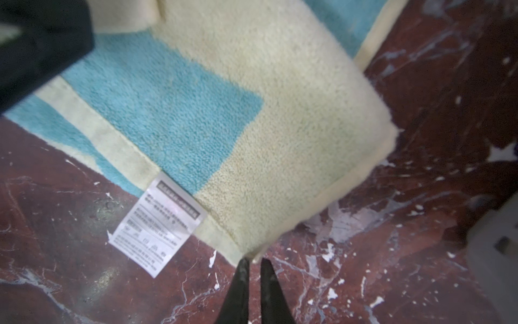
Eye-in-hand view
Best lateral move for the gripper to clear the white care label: right.
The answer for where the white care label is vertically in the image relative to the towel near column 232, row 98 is down.
